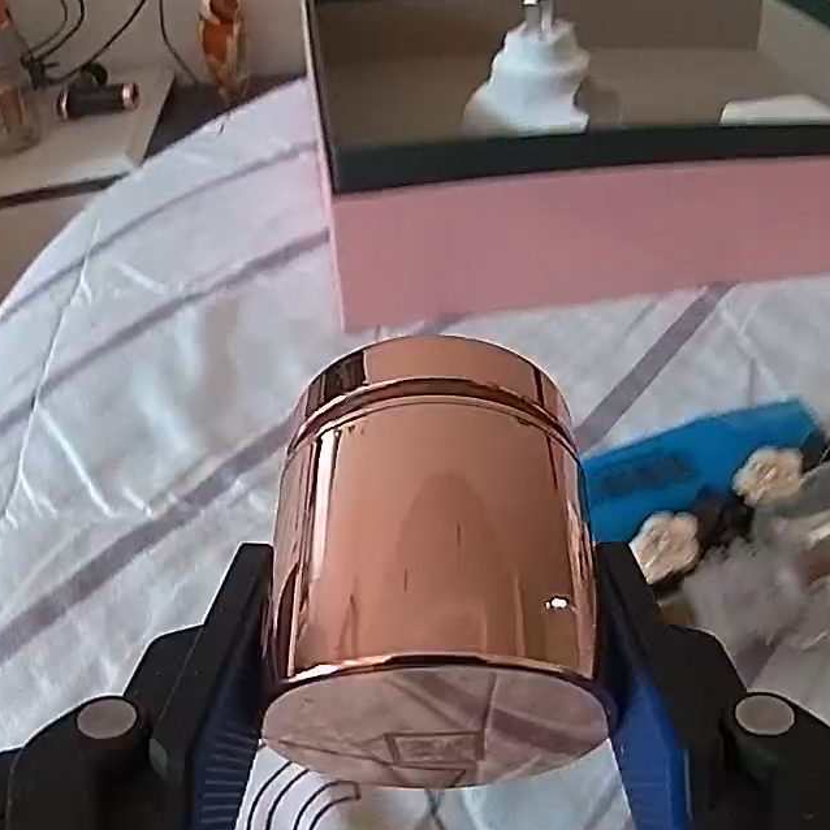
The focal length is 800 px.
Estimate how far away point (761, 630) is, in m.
0.15
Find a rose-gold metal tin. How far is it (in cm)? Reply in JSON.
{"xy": [433, 595], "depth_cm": 8.5}
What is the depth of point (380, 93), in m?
0.38
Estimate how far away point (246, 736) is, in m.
0.09
